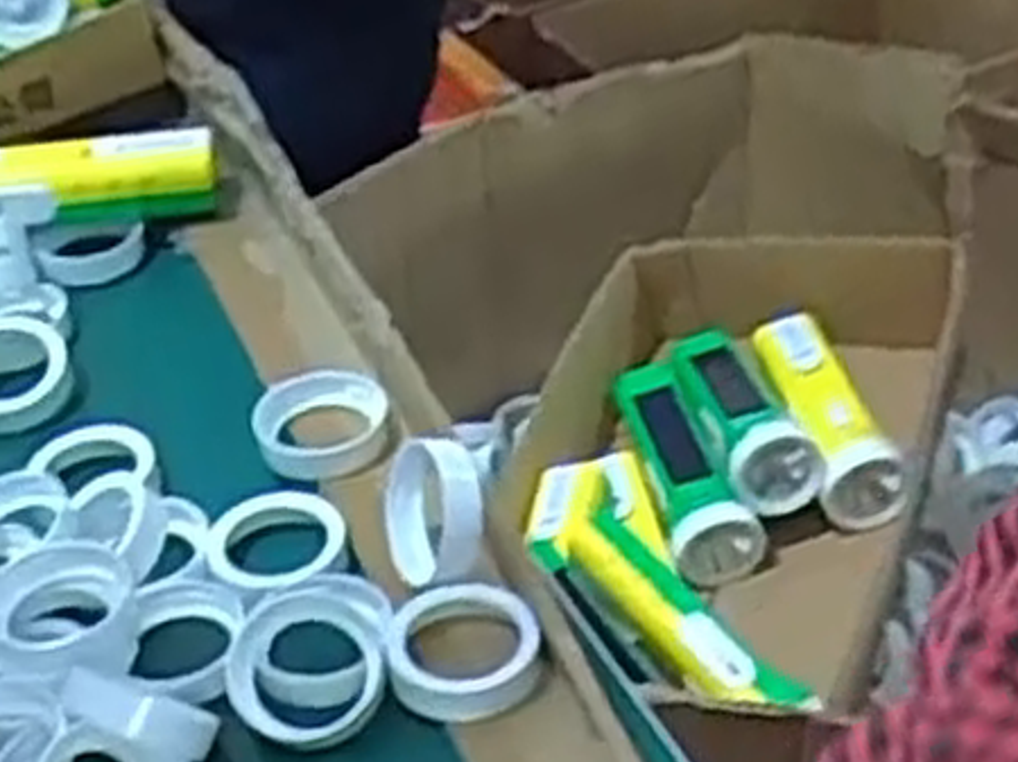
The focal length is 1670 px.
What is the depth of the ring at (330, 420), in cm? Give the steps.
Endpoints: (250, 426), (391, 426)
True size: about 5.8 cm
Size in pixels = 391 - 250 = 141 px
Distance = focal length * true size / size in pixels = 1670 * 5.8 / 141 = 68.7 cm
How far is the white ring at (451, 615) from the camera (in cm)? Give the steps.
Endpoints: (384, 653), (543, 653)
True size: about 5.5 cm
Size in pixels = 543 - 384 = 159 px
Distance = focal length * true size / size in pixels = 1670 * 5.5 / 159 = 57.8 cm
